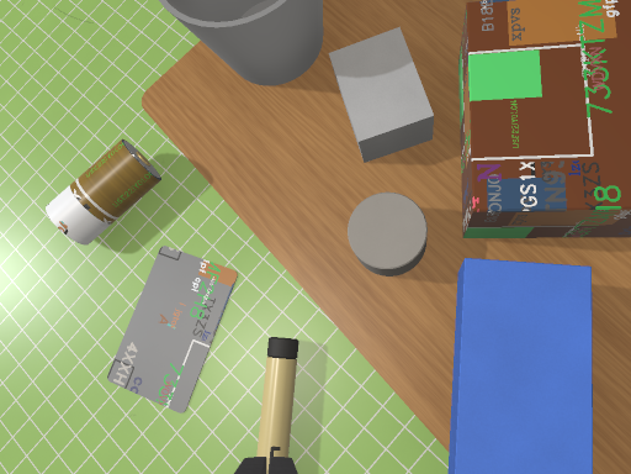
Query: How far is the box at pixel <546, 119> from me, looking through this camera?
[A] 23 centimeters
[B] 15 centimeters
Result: A
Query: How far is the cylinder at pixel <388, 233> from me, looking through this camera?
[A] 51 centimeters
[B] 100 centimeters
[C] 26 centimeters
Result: C
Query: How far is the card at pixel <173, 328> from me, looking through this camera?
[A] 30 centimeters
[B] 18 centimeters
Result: A
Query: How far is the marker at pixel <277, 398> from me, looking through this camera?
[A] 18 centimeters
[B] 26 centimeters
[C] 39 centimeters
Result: B
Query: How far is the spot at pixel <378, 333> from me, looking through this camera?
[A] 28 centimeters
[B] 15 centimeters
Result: A
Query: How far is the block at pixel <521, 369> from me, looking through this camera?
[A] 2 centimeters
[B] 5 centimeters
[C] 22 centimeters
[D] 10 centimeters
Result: C
